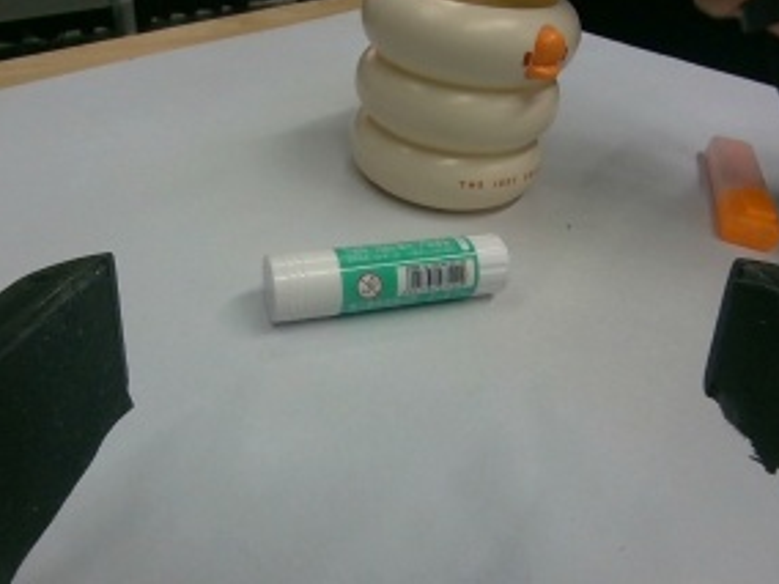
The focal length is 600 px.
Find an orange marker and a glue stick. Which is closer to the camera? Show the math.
Orange marker: at (750, 226), depth ≈ 30.0 cm
Glue stick: at (377, 275), depth ≈ 22.2 cm
Comparison: 22.2 < 30.0
Answer: glue stick
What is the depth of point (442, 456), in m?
0.19
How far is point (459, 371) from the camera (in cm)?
21.7
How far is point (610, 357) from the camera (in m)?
0.23
